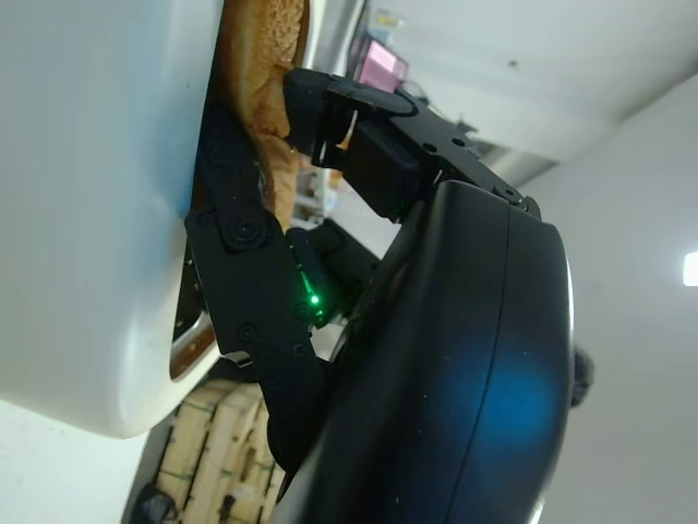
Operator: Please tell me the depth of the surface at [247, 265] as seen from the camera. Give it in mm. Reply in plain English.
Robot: From where the picture was taken, the surface at [247, 265] is about 79 millimeters away.
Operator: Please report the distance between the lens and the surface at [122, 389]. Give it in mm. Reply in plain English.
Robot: The distance between the lens and the surface at [122, 389] is 99 millimeters.
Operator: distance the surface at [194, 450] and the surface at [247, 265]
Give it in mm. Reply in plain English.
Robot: Between the surface at [194, 450] and the surface at [247, 265], the distance is 3573 millimeters.
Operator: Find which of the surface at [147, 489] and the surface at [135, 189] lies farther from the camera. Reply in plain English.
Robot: Ranking the surface at [147, 489] and the surface at [135, 189] by depth, the farther comes out as the surface at [147, 489].
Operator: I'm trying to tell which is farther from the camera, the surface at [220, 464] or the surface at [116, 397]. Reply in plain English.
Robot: Of the surface at [220, 464] and the surface at [116, 397], the one farther from the camera is the surface at [220, 464].
